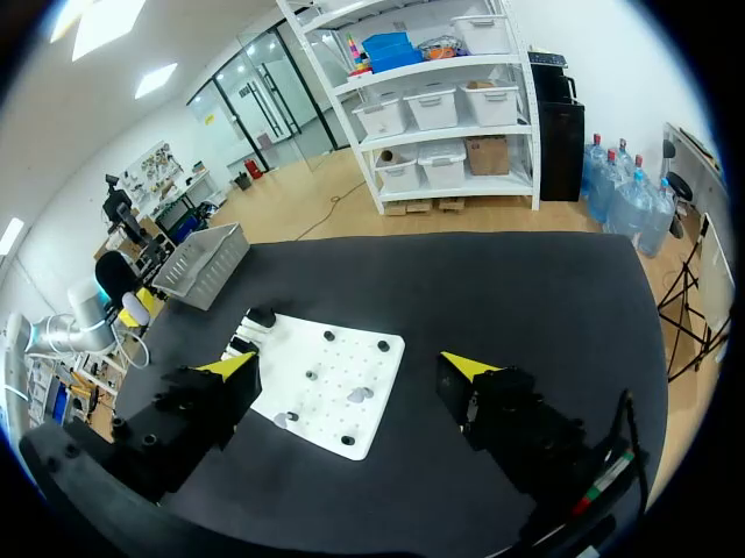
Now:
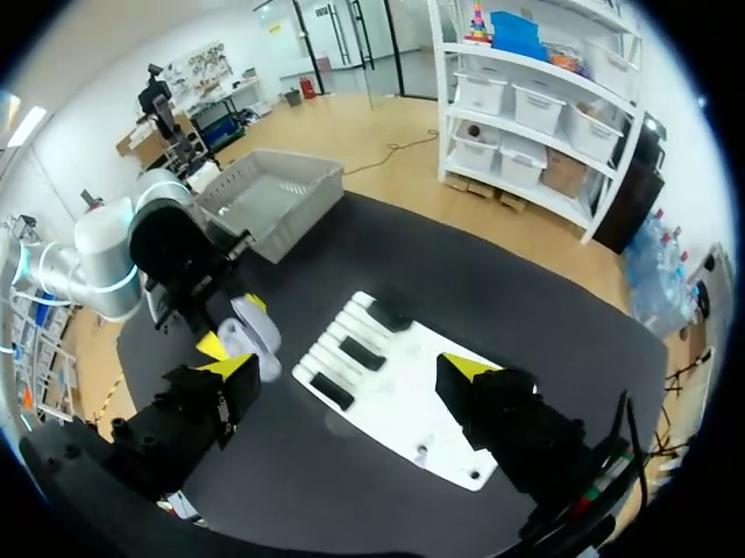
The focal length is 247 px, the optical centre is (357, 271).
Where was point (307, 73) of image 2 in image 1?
[249, 155]
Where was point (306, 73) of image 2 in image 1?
[248, 155]
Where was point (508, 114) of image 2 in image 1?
[412, 127]
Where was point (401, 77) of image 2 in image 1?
[330, 133]
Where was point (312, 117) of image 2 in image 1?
[263, 195]
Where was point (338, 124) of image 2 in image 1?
[285, 195]
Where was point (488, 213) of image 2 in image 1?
[431, 223]
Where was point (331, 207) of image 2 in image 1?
[242, 258]
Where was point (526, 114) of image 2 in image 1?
[426, 118]
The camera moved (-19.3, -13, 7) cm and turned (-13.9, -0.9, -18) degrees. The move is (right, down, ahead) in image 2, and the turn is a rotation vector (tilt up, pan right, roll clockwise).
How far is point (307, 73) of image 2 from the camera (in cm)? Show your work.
In image 1: (249, 155)
Lens distortion: too large to triangulate
Estimated depth: about 316.9 cm
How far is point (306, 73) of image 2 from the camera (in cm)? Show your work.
In image 1: (248, 155)
Lens distortion: too large to triangulate
Estimated depth: about 318.4 cm
